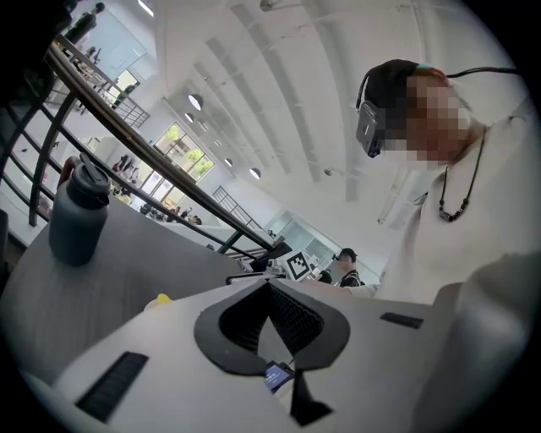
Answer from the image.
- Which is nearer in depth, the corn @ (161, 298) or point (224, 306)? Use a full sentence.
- In this photo, of the corn @ (161, 298) and point (224, 306), the one closer to the camera is point (224, 306).
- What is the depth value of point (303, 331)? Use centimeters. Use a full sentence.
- The range from the camera to point (303, 331) is 6.2 centimeters.
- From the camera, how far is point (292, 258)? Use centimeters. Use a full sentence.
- The distance between the lens and point (292, 258) is 28.5 centimeters.
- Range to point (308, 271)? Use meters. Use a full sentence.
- The distance from the camera to point (308, 271) is 0.289 meters.
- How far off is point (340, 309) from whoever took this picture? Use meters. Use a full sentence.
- Seen from the camera, point (340, 309) lies at a depth of 0.057 meters.
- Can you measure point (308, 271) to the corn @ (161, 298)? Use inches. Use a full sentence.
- In the real scene, point (308, 271) and the corn @ (161, 298) are separated by 16.5 inches, point to point.
